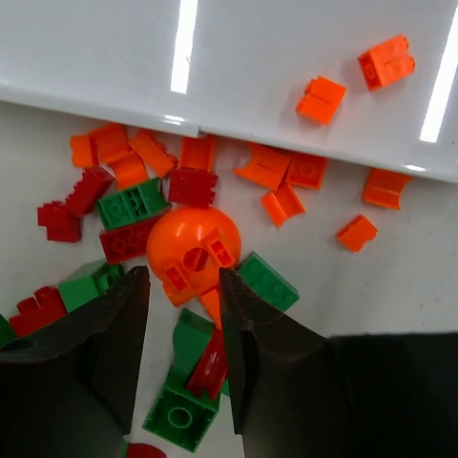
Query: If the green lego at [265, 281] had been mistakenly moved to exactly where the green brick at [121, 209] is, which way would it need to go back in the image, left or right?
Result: Right
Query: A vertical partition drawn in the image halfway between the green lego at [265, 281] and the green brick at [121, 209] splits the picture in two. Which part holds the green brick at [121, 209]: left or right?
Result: Left
